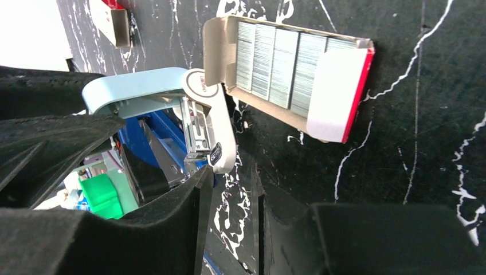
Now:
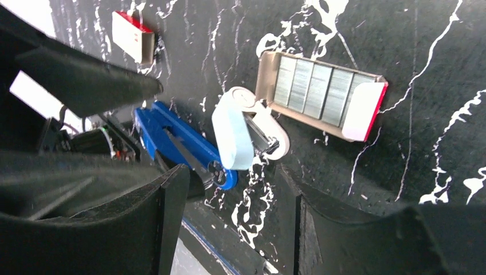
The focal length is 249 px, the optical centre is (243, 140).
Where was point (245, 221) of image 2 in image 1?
[227, 228]
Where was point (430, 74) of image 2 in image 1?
[450, 29]
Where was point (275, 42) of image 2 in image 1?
[234, 3]
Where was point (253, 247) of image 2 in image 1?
[236, 258]
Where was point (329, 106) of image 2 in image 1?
[298, 90]
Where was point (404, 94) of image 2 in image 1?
[407, 68]
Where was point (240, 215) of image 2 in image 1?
[222, 220]
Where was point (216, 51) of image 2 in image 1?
[179, 24]
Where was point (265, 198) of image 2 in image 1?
[242, 205]
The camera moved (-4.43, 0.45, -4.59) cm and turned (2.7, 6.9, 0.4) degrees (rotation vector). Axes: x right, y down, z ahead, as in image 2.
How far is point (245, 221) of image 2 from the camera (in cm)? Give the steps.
In image 1: (227, 228)
Lens distortion: small
Corrected for the turn = (227, 228) rotated by (-2.7, -6.9, -0.4) degrees = (197, 243)
Shift in x = 197 - 245 = -48 px
Pixels from centre = 197 - 243 = -46 px
Depth = (focal length × move right - pixels from centre × move ahead) / shift = (249 × (-4.43) - (-46) × (-4.59)) / (-48) = (-1103.07 - 211.14) / (-48) = -1314.21 / (-48) = 27.4 cm
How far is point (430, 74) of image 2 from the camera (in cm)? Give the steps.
In image 1: (450, 29)
Lens distortion: small
Corrected for the turn = (450, 29) rotated by (-2.7, -6.9, -0.4) degrees = (400, 50)
Shift in x = 400 - 430 = -30 px
Pixels from centre = 400 - 243 = 157 px
Depth = (focal length × move right - pixels from centre × move ahead) / shift = (249 × (-4.43) - 157 × (-4.59)) / (-30) = (-1103.07 - (-720.63)) / (-30) = -382.44 / (-30) = 12.7 cm
